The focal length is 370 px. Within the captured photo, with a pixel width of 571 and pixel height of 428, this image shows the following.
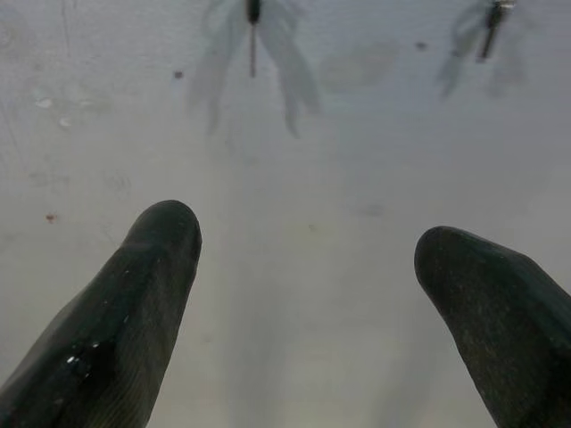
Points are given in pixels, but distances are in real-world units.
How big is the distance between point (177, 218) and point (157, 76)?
283 millimetres

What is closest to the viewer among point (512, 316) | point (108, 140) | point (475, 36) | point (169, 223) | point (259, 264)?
point (512, 316)

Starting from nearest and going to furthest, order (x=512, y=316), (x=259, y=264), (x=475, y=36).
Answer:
(x=512, y=316) → (x=475, y=36) → (x=259, y=264)

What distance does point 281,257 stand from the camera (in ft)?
1.440

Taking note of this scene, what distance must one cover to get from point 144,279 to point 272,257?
0.375 m

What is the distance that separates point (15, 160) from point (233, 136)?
0.232 meters

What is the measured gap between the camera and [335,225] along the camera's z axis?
416 mm

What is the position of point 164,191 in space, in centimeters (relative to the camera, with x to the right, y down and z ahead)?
(-13.4, -2.0, 39.4)

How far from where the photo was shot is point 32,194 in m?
0.400

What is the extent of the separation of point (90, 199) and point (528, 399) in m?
0.430

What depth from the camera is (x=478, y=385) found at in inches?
3.04

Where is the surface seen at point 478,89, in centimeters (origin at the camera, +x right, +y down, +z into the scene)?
(17.7, -11.1, 33.3)

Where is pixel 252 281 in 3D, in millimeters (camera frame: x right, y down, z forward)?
(-45, 91, 459)

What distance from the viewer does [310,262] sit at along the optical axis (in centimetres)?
44.4

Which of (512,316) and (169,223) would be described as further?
(169,223)

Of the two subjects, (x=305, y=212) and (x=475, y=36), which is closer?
(x=475, y=36)

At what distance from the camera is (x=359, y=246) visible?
43.0 centimetres

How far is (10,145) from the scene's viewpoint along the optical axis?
36.8 centimetres

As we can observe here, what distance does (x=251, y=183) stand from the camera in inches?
15.28

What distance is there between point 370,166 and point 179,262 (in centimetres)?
31.9

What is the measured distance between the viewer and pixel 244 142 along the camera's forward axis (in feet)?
1.193

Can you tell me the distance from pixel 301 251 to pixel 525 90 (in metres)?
0.278

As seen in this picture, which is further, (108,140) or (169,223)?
(108,140)
